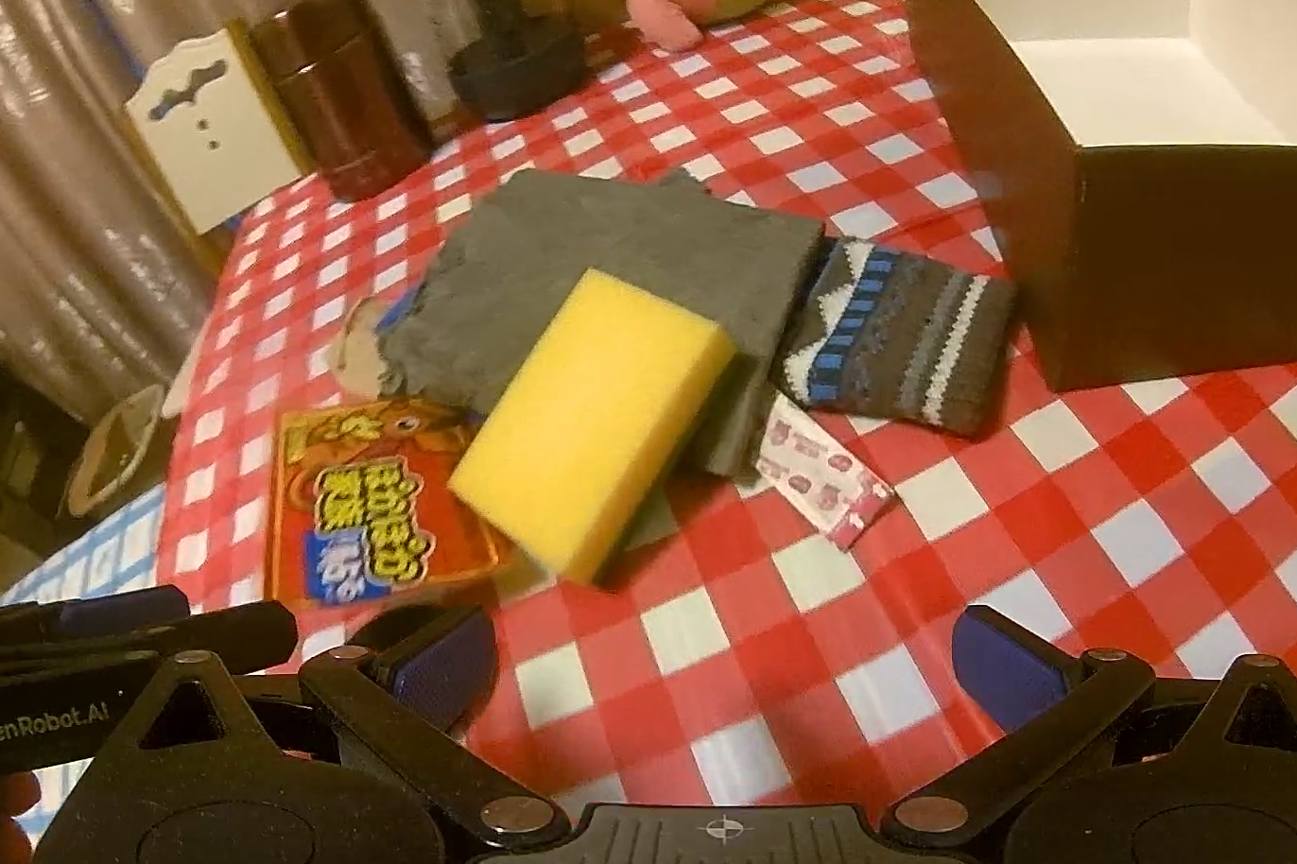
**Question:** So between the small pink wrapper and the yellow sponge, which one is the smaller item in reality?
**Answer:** small pink wrapper

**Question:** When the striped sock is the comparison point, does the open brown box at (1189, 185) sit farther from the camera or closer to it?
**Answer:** closer

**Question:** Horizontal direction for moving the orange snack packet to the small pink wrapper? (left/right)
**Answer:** right

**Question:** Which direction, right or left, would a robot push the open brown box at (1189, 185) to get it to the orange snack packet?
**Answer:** left

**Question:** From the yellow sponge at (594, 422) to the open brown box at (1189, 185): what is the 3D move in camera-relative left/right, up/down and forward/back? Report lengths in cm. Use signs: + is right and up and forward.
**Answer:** (19.5, 7.4, -8.0)

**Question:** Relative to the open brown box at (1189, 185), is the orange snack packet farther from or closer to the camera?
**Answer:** farther

